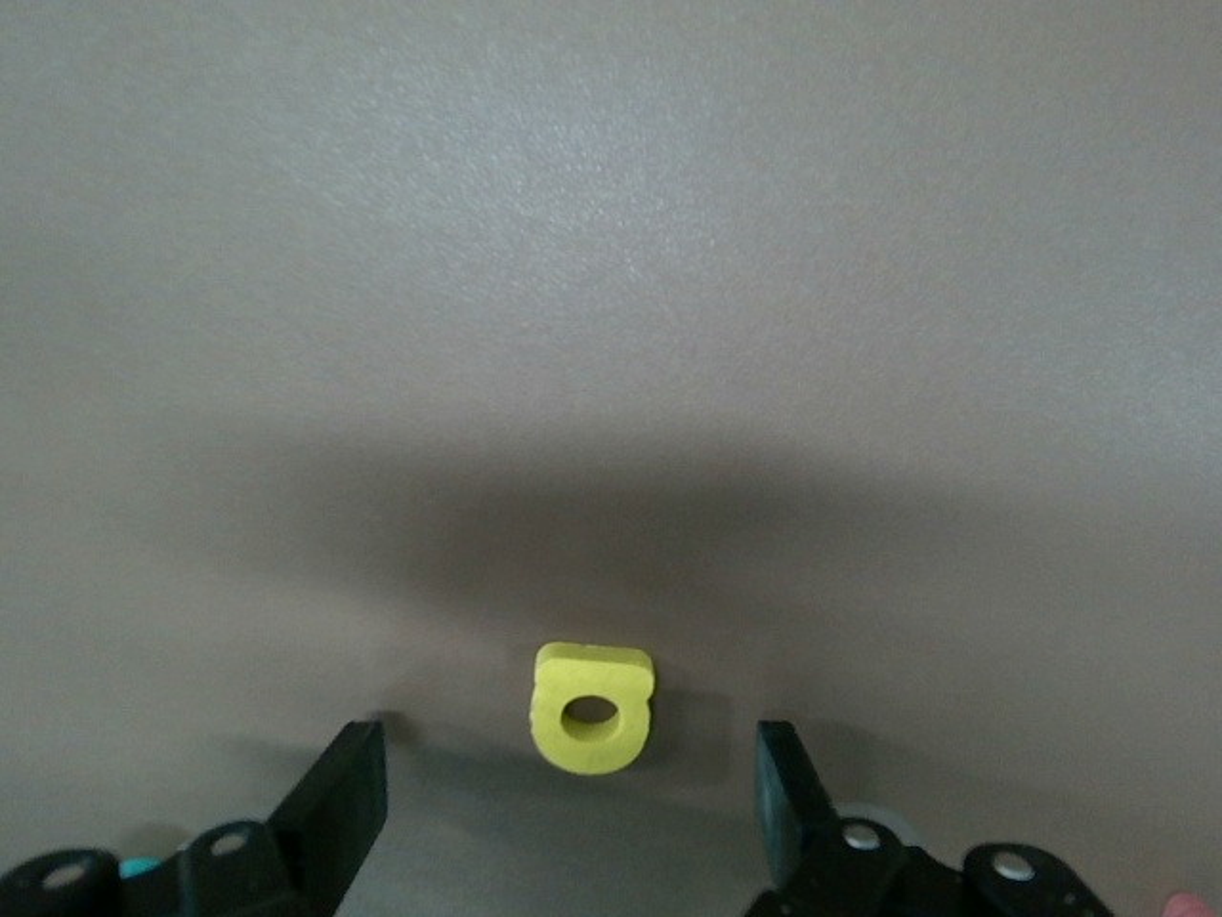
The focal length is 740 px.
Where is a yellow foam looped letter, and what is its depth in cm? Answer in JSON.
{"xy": [569, 669], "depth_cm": 14.5}
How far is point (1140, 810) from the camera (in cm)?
16.4
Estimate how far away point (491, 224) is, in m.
0.14
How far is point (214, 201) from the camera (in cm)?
13.9
